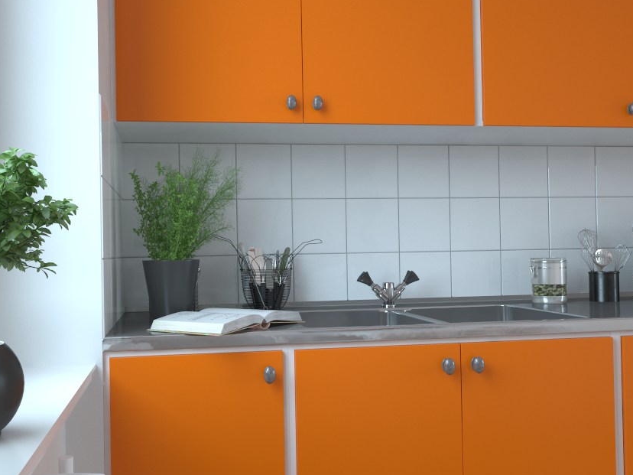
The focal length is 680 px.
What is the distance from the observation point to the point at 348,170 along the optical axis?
7.63 feet

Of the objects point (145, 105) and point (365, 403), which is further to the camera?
point (145, 105)

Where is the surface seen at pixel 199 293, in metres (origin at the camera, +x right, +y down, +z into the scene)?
(-0.39, 0.18, 2.21)

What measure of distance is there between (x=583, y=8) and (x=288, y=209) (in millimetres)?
1102

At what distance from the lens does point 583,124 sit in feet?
6.92

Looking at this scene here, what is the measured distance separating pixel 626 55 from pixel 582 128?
263mm

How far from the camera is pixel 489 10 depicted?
2056 mm

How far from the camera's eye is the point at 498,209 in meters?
2.44

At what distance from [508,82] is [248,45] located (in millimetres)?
782

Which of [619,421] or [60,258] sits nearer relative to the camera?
[60,258]

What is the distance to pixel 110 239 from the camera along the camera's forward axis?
5.55 feet

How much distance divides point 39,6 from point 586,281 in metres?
2.01

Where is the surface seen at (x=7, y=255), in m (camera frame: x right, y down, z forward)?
(-0.41, 0.02, 0.89)

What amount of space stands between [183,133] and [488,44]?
0.95 metres

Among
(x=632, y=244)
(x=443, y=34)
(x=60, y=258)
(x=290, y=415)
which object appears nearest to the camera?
(x=60, y=258)

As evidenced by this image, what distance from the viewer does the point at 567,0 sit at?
6.92ft

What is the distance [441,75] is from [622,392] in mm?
999

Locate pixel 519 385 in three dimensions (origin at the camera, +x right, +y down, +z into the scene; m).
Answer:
(0.50, 0.37, 1.71)

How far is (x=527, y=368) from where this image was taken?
1.71 metres

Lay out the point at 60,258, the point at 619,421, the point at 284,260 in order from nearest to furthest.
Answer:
the point at 60,258 < the point at 619,421 < the point at 284,260

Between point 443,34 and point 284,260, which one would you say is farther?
point 284,260

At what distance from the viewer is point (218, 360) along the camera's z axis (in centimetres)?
155

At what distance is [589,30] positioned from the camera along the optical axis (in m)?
2.12
